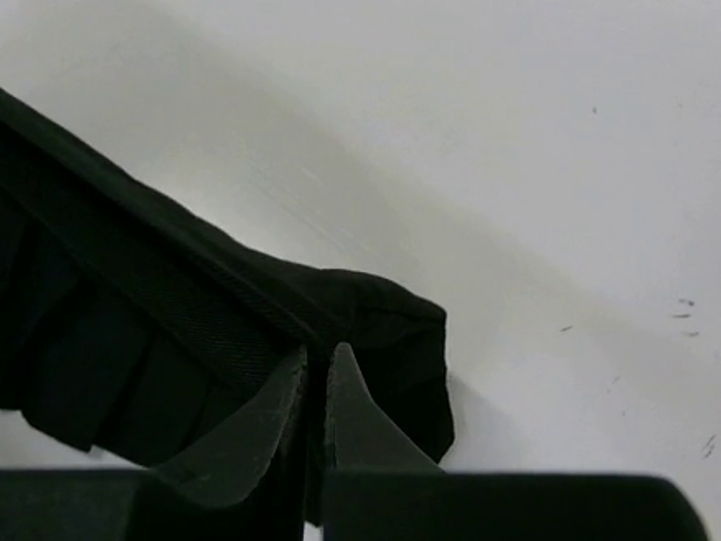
Query: please estimate depth for the spot at pixel (108, 81)
Report lengths in centimeters. Use a full sentence.
Result: From the viewpoint of this photo, the spot at pixel (108, 81) is 53.3 cm away.
Query: If I'm looking through this camera, how far away is the spot at pixel (243, 66)? Report lengths in centimeters. Use a full sentence.
Result: By my estimate, the spot at pixel (243, 66) is 53.1 cm from the camera.
Query: Quick one: depth of the spot at pixel (677, 136)? Report lengths in centimeters. Use a full sentence.
Result: The spot at pixel (677, 136) has a depth from the camera of 49.4 cm.
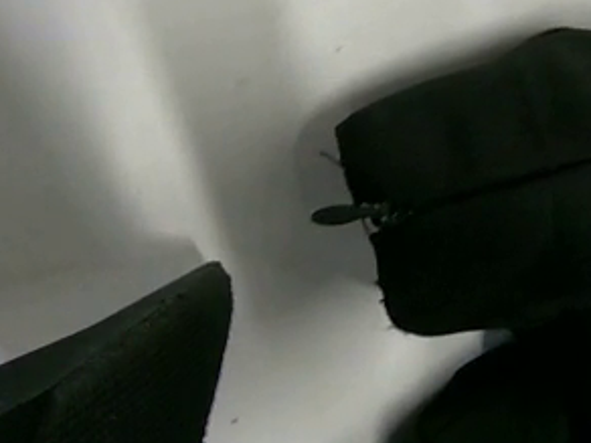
Query: please estimate depth for the spot at pixel (430, 249)
Report lengths in centimeters. Use a full sentence.
Result: From the viewpoint of this photo, the spot at pixel (430, 249) is 14.8 cm away.
Query: If I'm looking through this camera, how far away is the spot at pixel (310, 87)? Report lengths in centimeters. Use a full sentence.
Result: By my estimate, the spot at pixel (310, 87) is 15.1 cm from the camera.
Query: Quick one: depth of the spot at pixel (296, 298)? Report lengths in centimeters. Use a full sentence.
Result: The spot at pixel (296, 298) has a depth from the camera of 18.8 cm.
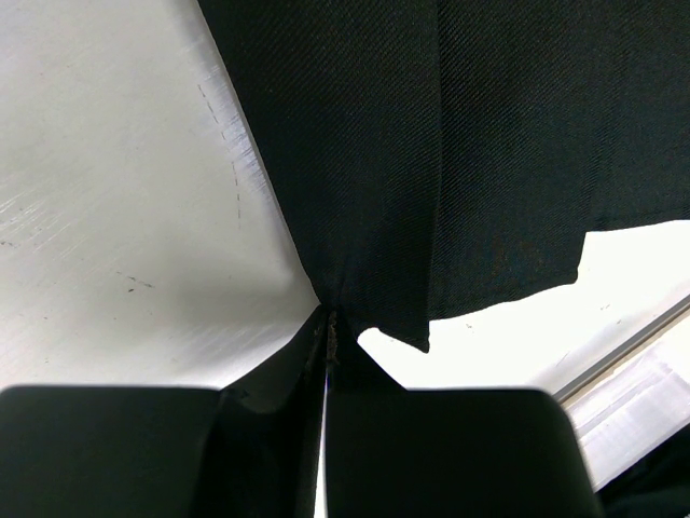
Query: please estimate depth for the spot at pixel (535, 178)
Report lengths in centimeters. Use a full sentence.
Result: From the viewpoint of this photo, the spot at pixel (535, 178) is 14.7 cm away.
Query: If I'm looking through this camera, how far away is the spot at pixel (346, 165)? Report lengths in centimeters. Use a full sentence.
Result: By my estimate, the spot at pixel (346, 165) is 11.5 cm from the camera.
Query: Quick one: depth of the spot at pixel (408, 227)? Report lengths in centimeters. Use a full sentence.
Result: The spot at pixel (408, 227) has a depth from the camera of 13.7 cm.
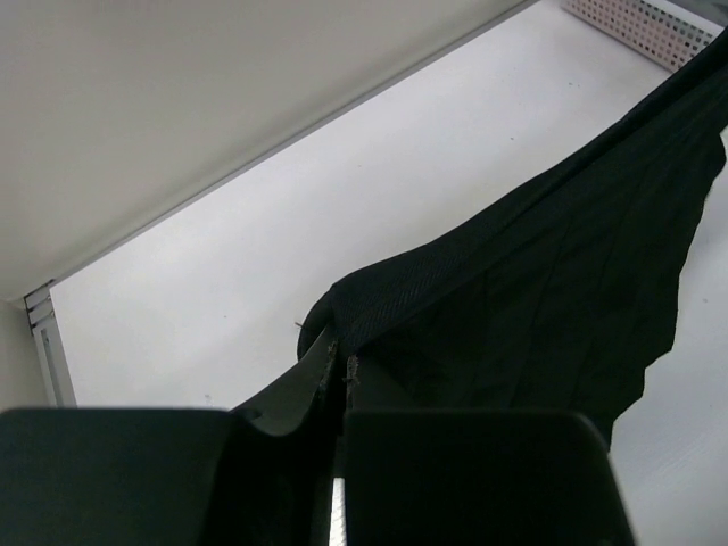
Query: please estimate depth for the spot at pixel (356, 120)
Report lengths in centimeters. Use a full sentence.
Result: From the viewpoint of this photo, the spot at pixel (356, 120) is 68.1 cm away.
Query: If I'm looking through this camera, how far away is the spot at pixel (334, 334)? Report lengths in centimeters. Use a full sentence.
Result: By my estimate, the spot at pixel (334, 334) is 12.8 cm from the camera.
Query: Quick one: depth of the spot at pixel (173, 105)? Report lengths in centimeters. Use a full sentence.
Result: The spot at pixel (173, 105) has a depth from the camera of 56.4 cm.
